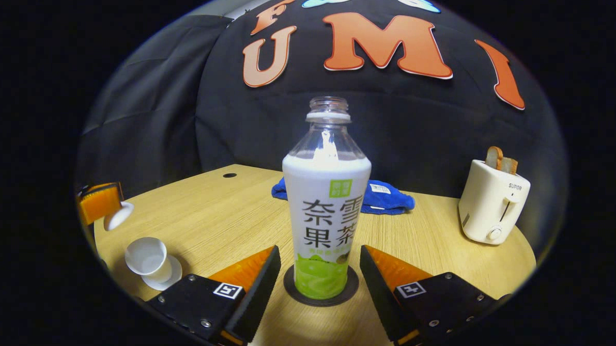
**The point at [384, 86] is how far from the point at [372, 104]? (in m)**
about 0.064 m

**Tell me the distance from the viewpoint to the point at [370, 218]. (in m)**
about 0.318 m

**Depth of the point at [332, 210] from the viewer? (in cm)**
about 9.6 cm

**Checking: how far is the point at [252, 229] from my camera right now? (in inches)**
about 10.9 in

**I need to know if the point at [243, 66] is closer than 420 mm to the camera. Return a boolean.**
false

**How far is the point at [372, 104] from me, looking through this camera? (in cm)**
about 36.6 cm

